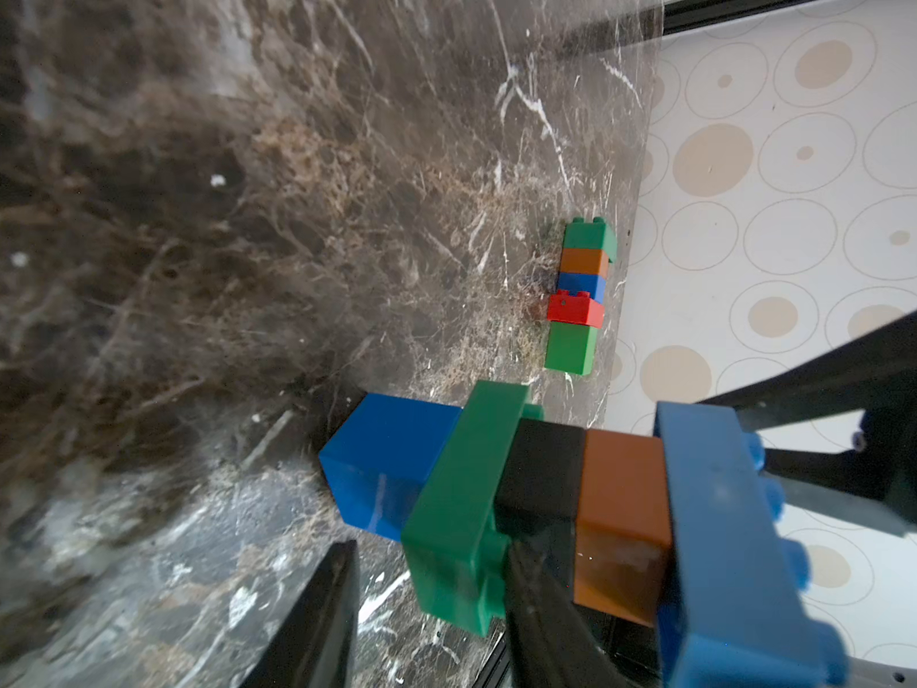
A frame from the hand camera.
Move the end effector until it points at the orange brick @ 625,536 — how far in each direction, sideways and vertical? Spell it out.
Right four centimetres, up one centimetre
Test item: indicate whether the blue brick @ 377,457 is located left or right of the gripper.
Left
